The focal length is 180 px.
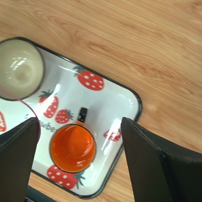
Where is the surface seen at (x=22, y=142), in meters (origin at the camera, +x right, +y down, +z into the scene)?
(-0.047, 0.025, 0.105)

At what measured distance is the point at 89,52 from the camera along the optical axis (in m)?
0.43

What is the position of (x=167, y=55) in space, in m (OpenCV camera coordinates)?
(0.151, -0.105, 0.436)

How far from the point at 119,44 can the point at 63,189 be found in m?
0.36

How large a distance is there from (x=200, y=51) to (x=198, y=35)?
3.8cm

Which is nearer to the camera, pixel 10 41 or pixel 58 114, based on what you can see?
pixel 10 41

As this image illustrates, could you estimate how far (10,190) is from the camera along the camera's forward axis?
8.7 cm

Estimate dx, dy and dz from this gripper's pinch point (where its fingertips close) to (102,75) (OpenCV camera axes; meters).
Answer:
(0.019, -0.075, 0.262)

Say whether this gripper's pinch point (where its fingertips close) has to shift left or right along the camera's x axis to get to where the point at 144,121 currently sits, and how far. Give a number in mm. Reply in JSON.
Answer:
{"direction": "right", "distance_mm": 116}

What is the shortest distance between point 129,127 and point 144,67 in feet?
1.08

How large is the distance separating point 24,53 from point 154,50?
0.29 m

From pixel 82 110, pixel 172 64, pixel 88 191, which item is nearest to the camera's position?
pixel 82 110

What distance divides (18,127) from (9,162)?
0.03 metres

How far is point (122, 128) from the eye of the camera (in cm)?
14.9

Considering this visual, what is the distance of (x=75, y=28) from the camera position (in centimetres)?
43.0

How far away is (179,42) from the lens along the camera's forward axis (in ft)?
1.44

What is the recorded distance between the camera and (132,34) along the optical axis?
43.5 cm

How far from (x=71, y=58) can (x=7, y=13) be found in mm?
200

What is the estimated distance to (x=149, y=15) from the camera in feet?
1.44

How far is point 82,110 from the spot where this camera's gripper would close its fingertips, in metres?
0.20

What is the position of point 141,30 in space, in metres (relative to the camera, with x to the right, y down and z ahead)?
(0.093, -0.165, 0.437)

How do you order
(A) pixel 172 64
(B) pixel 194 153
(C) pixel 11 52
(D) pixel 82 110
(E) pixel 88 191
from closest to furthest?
(B) pixel 194 153
(D) pixel 82 110
(C) pixel 11 52
(E) pixel 88 191
(A) pixel 172 64

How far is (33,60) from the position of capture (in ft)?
1.28

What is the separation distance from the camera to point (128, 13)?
17.21 inches

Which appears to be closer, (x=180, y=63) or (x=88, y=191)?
(x=88, y=191)

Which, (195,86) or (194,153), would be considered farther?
(195,86)

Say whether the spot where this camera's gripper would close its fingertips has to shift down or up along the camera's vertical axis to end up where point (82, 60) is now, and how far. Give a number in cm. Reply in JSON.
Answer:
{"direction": "up", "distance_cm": 11.3}
